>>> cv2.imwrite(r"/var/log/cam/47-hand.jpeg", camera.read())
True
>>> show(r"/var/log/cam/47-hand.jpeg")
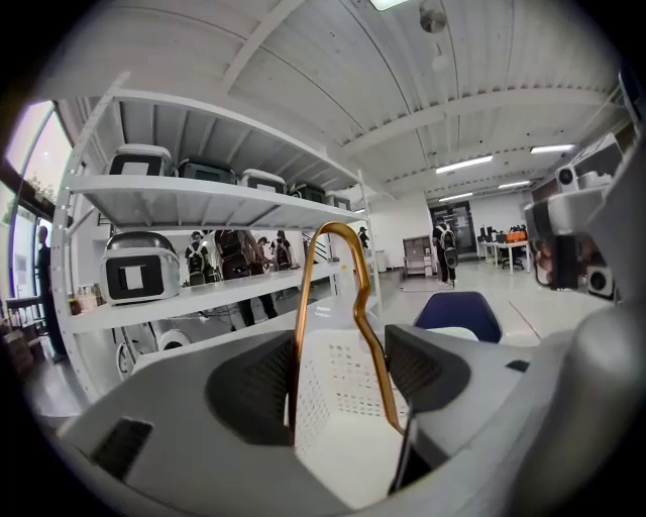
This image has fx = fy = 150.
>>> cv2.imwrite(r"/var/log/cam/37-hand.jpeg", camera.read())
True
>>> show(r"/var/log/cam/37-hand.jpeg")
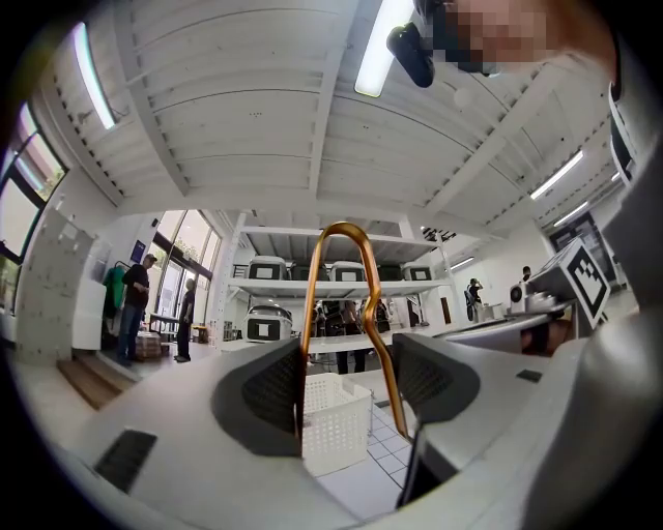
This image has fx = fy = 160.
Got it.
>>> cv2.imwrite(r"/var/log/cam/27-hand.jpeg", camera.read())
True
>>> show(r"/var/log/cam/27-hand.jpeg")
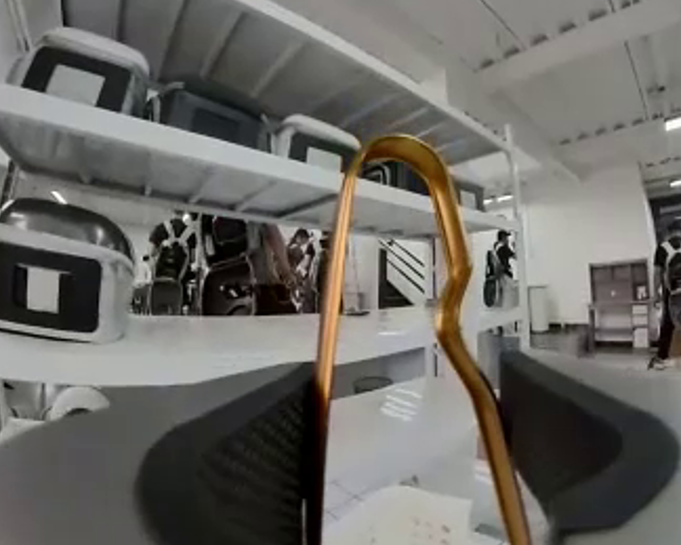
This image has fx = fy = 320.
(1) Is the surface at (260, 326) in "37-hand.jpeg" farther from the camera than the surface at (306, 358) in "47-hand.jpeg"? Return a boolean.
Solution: true
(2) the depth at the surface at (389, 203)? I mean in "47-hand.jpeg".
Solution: 471 cm
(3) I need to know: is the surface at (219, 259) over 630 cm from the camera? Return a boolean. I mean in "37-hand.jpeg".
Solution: false
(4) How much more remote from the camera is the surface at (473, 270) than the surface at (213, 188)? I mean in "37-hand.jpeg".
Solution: 225 cm
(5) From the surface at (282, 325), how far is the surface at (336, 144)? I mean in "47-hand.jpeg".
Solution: 250 cm
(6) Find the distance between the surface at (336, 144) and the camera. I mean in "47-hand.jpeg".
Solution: 205 cm
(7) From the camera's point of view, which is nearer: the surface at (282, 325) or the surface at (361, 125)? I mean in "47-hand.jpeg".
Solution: the surface at (282, 325)
